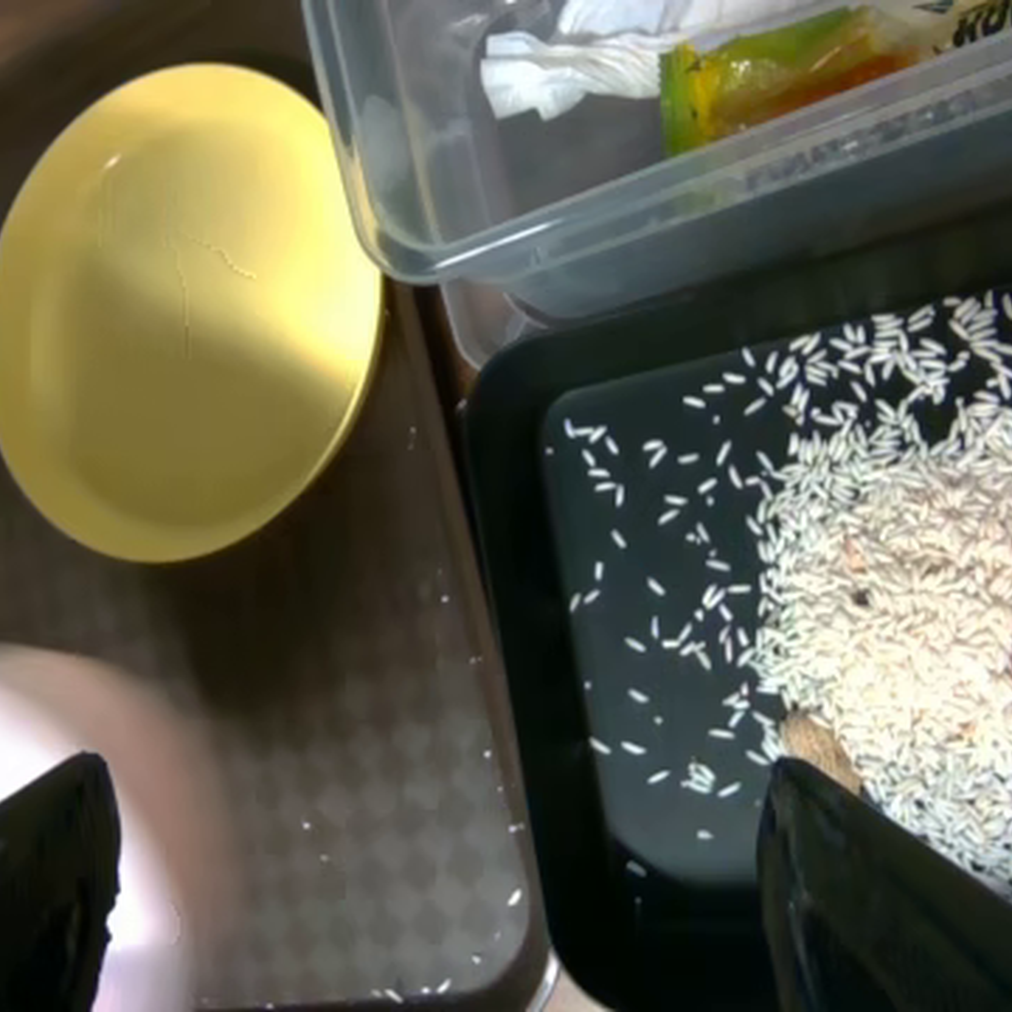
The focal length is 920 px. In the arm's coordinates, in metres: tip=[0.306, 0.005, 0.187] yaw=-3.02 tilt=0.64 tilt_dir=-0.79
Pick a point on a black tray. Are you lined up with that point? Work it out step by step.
Black tray: pixel (670, 951)
Spot straight below the gripper: (701, 659)
Offset right in the picture ≈ -0.010 m
Offset up in the picture ≈ -0.087 m
Picture right, in the arm's axes = (cos(yaw), sin(yaw)) = (cos(-3.02), sin(-3.02)) = (-0.993, -0.121)
Picture up, in the arm's axes = (-sin(yaw), cos(yaw)) = (0.121, -0.993)
Move = offset right · picture right + offset up · picture up = -0.010 · (-0.993, -0.121) + (-0.087) · (0.121, -0.993) = (-0.001, 0.088) m
Goal = tip + move = (0.306, 0.005) + (-0.001, 0.088) = (0.305, 0.093) m
Length of the move = √((-0.001)² + 0.088²) = 0.088 m
Lined up (within 0.02 m)? 0.088 ≥ 0.02, so no
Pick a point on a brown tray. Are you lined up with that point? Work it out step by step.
Brown tray: pixel (313, 633)
Spot straight below the gripper: (701, 659)
Offset right in the picture ≈ -0.134 m
Offset up in the picture ≈ 0.002 m
Picture right, in the arm's axes = (cos(yaw), sin(yaw)) = (cos(-3.02), sin(-3.02)) = (-0.993, -0.121)
Picture up, in the arm's axes = (-sin(yaw), cos(yaw)) = (0.121, -0.993)
Move = offset right · picture right + offset up · picture up = -0.134 · (-0.993, -0.121) + 0.002 · (0.121, -0.993) = (0.133, 0.014) m
Goal = tip + move = (0.306, 0.005) + (0.133, 0.014) = (0.439, 0.019) m
Length of the move = √(0.133² + 0.014²) = 0.134 m
Lined up (within 0.02 m)? 0.134 ≥ 0.02, so no
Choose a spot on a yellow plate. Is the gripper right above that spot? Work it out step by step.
Yellow plate: pixel (184, 282)
Spot straight below the gripper: (701, 659)
Offset right in the picture ≈ -0.193 m
Offset up in the picture ≈ 0.136 m
Picture right, in the arm's axes = (cos(yaw), sin(yaw)) = (cos(-3.02), sin(-3.02)) = (-0.993, -0.121)
Picture up, in the arm's axes = (-sin(yaw), cos(yaw)) = (0.121, -0.993)
Move = offset right · picture right + offset up · picture up = -0.193 · (-0.993, -0.121) + 0.136 · (0.121, -0.993) = (0.208, -0.112) m
Goal = tip + move = (0.306, 0.005) + (0.208, -0.112) = (0.514, -0.107) m
Length of the move = √(0.208² + (-0.112)²) = 0.236 m
Lined up (within 0.02 m)? 0.236 ≥ 0.02, so no
